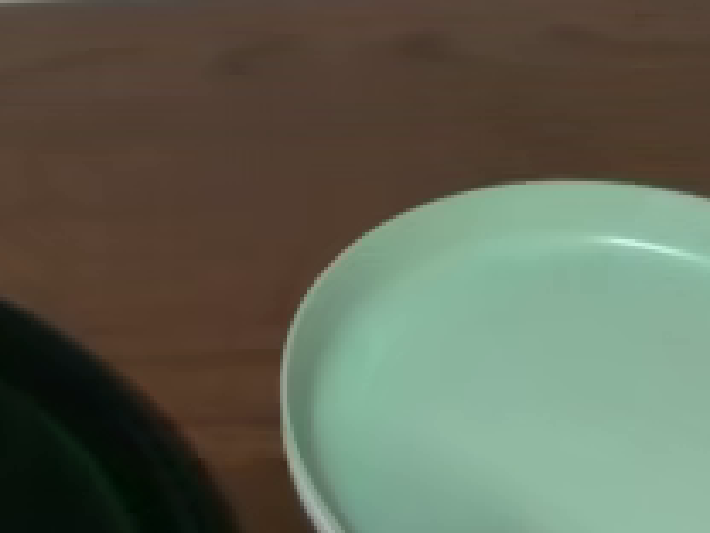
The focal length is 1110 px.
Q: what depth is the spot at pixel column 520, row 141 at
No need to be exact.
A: 0.47 metres.
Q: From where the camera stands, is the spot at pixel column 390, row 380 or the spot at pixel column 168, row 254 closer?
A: The spot at pixel column 390, row 380.
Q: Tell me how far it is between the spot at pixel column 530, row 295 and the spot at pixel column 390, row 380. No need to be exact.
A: 0.06 metres.
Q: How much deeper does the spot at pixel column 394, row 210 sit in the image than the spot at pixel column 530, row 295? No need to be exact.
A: 0.06 metres.
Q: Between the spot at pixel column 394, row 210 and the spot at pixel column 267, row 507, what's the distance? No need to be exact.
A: 0.15 metres.
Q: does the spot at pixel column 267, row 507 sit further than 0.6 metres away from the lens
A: No.
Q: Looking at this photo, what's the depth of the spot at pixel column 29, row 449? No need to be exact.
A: 0.33 metres.
